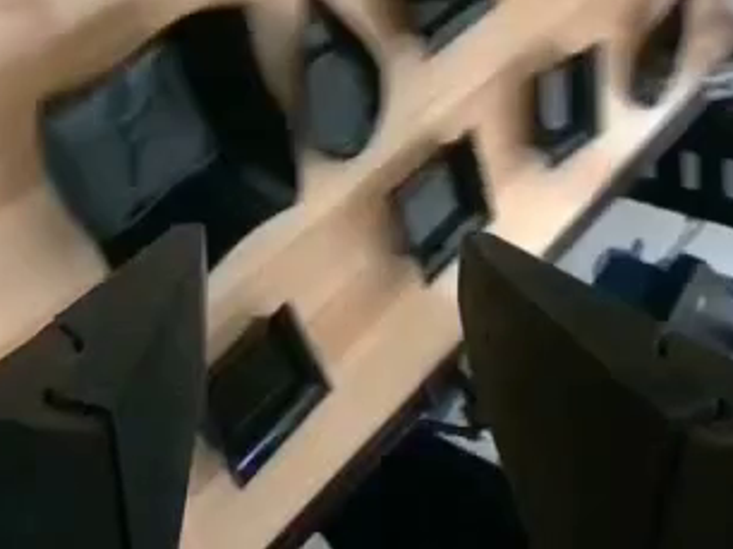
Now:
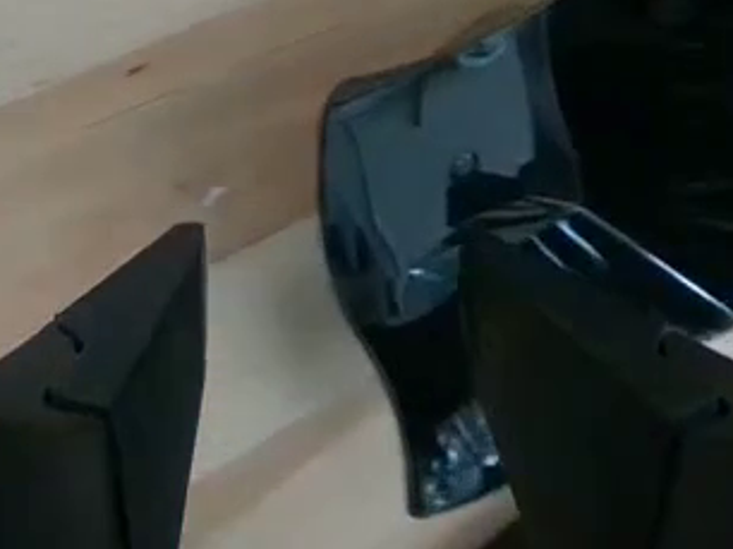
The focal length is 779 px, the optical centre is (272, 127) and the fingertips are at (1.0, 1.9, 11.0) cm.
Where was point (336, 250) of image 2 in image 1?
[67, 197]
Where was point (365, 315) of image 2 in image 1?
[98, 233]
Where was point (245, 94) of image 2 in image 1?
[5, 112]
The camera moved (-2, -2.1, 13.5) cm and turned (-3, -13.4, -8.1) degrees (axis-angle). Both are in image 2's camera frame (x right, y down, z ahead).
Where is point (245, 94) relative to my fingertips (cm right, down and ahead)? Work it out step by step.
In image 1: (5, 112)
Lens distortion: small
With the camera's turn undone = (5, 112) rotated by (3, 13.4, 8.1) degrees = (203, 50)
Shift in y = 50 − 94 = -44 px
Pixels from centre = 50 − 127 = -77 px
Depth = (focal length × move down − pixels from centre × move ahead) / shift = (779 × (-2.1) − (-77) × 13.5) / (-44) = (-1635.9 − (-1039.5)) / (-44) = -596.4 / (-44) = 13.6 cm
Right of the camera = (x − centre x) × depth / focal length = (245 − 272) × 13.6 / 779 = -0.5 cm
Down from the camera = (y − centre y) × depth / focal length = (94 − 127) × 13.6 / 779 = -0.6 cm
From the fingertips = (right, down, depth) − fingertips = (-0.5, -0.6, 13.6) − (1.0, 1.9, 11.0) = (-1.5, -2.5, 2.6) cm
Between the fingers? no
